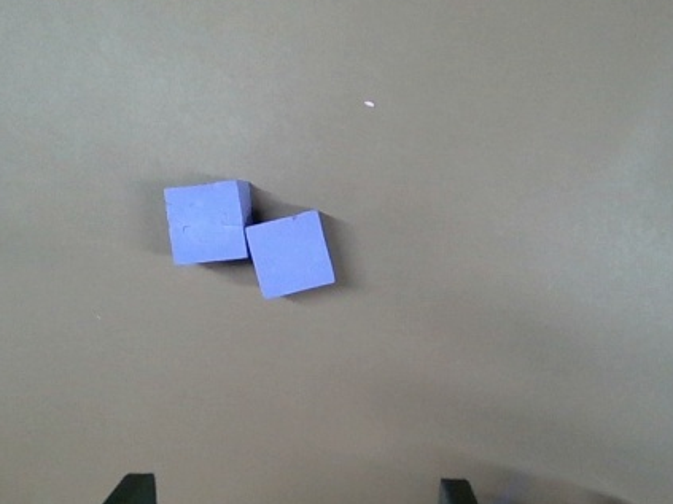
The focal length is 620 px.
Input: The light blue block @ 290,253 less wide than 100 millimetres? Write 1 for yes and 0 for no.
Output: 1
Input: what depth is the light blue block @ 290,253 at
Use mm. Use a full sentence.
Output: The light blue block @ 290,253 sits 490 millimetres from the camera.
